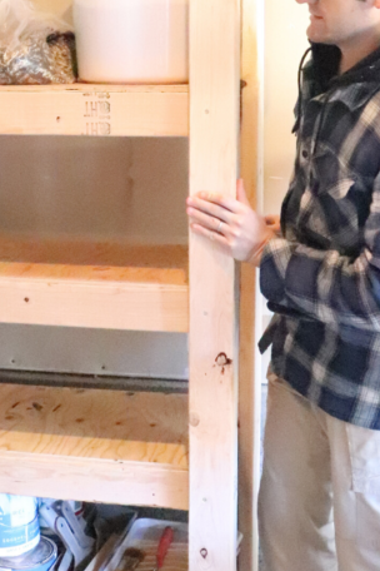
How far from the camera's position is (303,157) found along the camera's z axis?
5.52ft

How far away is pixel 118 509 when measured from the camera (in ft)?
7.02

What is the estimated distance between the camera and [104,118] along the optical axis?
4.83ft

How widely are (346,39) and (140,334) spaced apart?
0.86 meters

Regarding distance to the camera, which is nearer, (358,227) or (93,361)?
(358,227)

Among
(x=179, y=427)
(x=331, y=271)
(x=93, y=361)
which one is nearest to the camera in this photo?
(x=331, y=271)

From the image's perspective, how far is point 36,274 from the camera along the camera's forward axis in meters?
1.59

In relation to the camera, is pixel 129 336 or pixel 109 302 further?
pixel 129 336

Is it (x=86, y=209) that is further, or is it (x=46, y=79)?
(x=86, y=209)

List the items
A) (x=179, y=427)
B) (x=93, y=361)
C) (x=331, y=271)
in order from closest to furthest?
(x=331, y=271), (x=179, y=427), (x=93, y=361)

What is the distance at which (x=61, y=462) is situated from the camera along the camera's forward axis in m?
1.64

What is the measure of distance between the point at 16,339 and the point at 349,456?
859mm

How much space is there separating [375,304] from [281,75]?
2.15 ft

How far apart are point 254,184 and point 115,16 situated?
0.51 m

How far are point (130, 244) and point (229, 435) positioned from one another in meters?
0.53

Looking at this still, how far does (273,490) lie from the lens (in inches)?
74.2

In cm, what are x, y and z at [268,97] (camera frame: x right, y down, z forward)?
(17, -41, 192)

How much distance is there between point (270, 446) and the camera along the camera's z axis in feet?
6.16

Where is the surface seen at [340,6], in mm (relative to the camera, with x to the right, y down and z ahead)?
(258, -475, 1487)

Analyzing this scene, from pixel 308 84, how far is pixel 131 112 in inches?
16.6

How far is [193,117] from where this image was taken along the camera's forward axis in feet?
4.81

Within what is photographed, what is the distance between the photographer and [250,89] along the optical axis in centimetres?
176

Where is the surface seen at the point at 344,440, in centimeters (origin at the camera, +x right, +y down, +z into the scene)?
(28, 27, 167)
